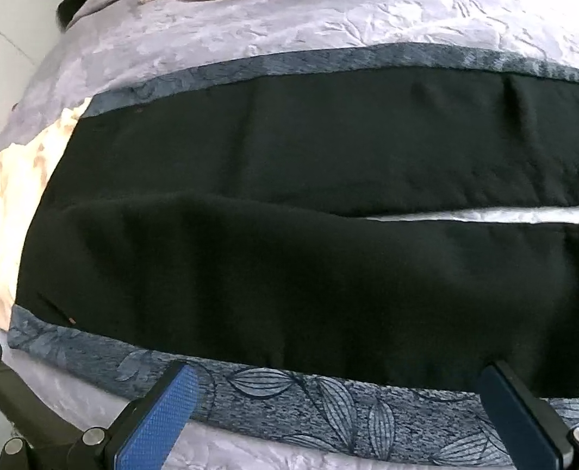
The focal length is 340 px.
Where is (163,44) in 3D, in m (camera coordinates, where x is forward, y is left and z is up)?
(0.405, 0.190, 0.276)

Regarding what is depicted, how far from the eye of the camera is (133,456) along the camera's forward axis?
65 mm

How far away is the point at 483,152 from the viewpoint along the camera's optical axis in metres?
0.22

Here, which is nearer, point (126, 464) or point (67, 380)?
point (126, 464)

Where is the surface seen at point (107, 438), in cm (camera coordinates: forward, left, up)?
(6.6, 5.0, -5.0)

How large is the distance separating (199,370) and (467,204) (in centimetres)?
22.6

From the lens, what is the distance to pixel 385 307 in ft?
0.60

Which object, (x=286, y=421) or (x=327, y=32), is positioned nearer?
(x=286, y=421)

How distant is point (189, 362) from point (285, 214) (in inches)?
5.12

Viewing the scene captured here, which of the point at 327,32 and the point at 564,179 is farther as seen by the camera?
the point at 327,32

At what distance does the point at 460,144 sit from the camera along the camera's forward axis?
0.23 metres

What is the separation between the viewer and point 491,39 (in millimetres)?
244

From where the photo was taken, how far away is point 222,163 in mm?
283

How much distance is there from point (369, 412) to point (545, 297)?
13.0 cm

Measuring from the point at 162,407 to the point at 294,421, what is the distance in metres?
0.13

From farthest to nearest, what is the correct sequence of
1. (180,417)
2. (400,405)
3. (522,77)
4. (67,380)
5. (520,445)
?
(67,380), (522,77), (400,405), (180,417), (520,445)

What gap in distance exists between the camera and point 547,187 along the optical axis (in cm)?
19.2

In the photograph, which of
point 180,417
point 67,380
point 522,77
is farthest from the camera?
point 67,380

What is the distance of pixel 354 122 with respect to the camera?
0.26 m

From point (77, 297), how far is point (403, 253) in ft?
0.94

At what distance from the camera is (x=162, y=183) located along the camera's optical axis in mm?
296

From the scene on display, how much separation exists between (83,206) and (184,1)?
411 millimetres

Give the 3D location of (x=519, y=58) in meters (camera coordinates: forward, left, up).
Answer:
(0.232, -0.208, 0.178)
